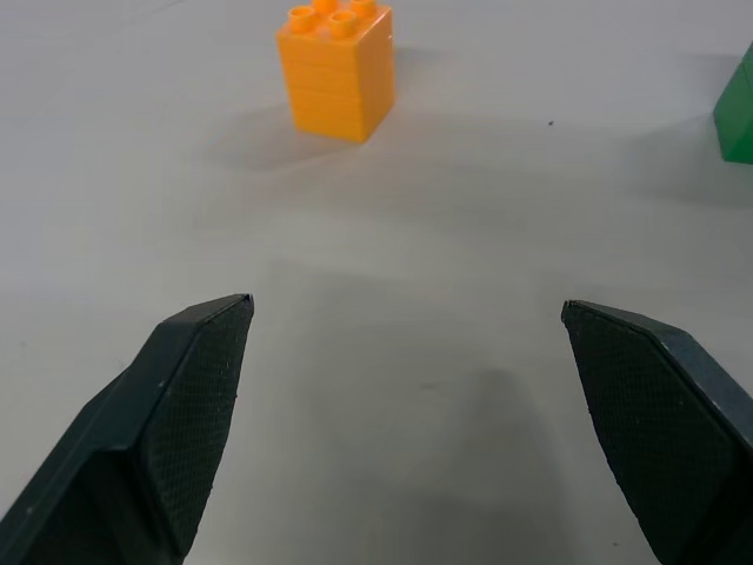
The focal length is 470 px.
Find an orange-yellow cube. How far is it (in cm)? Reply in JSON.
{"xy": [335, 68], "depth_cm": 16.4}
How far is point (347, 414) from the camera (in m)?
0.105
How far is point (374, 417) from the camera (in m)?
0.106
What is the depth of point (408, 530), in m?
0.087
